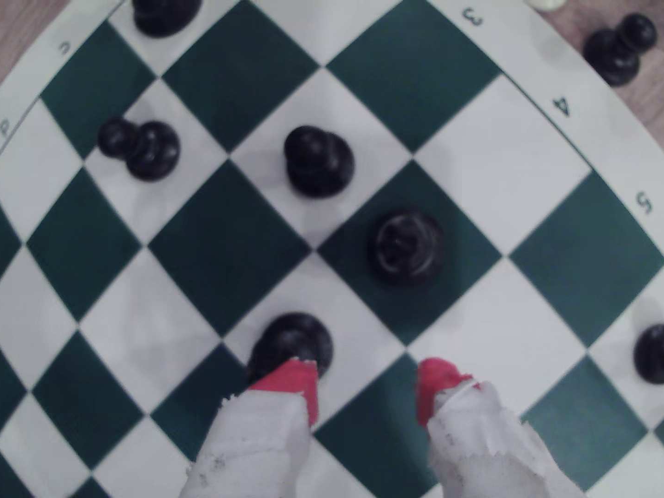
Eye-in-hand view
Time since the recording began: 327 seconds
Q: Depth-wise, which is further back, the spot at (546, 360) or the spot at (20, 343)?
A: the spot at (20, 343)
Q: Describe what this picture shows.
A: A gripper with red tips and whitish, worn fingers is above a green and white chessboard with several black chess pieces on it.
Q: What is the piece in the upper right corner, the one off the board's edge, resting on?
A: It is resting on the brownish surface beside the board.
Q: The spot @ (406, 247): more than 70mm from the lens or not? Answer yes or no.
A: yes
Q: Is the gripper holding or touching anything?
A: The gripper's jaws are open with nothing held between them, though the left tip is over or against a black chess piece.
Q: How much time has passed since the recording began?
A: 327 seconds have passed since the recording began.
